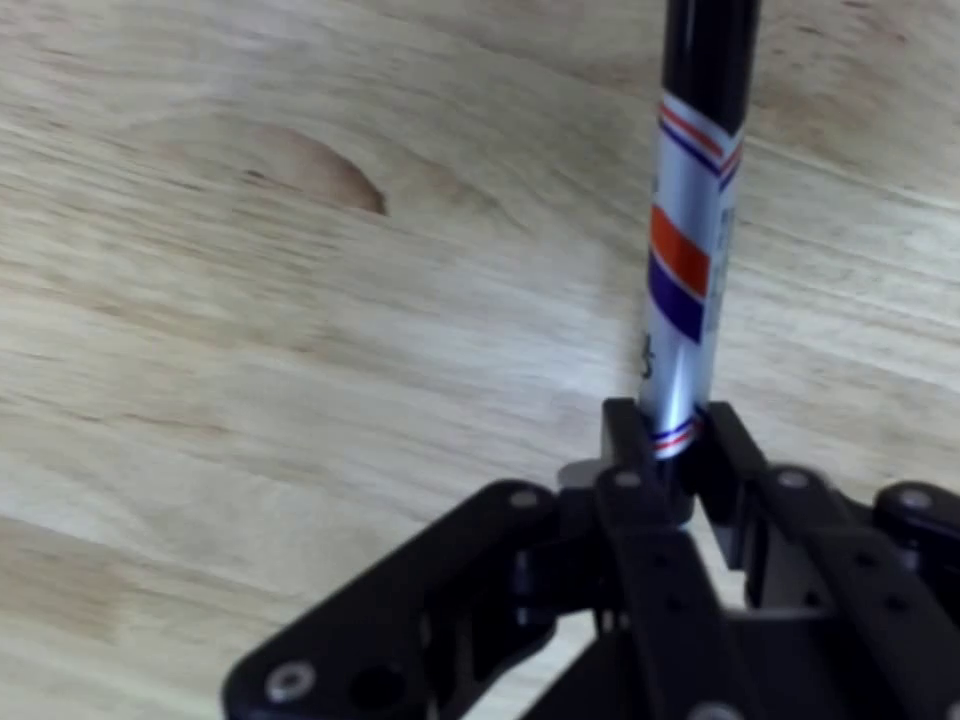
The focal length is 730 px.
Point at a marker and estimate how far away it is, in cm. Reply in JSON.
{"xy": [684, 156], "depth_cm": 13.2}
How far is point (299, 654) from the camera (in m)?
0.09
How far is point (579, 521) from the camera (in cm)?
12.5
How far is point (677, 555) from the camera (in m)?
0.10
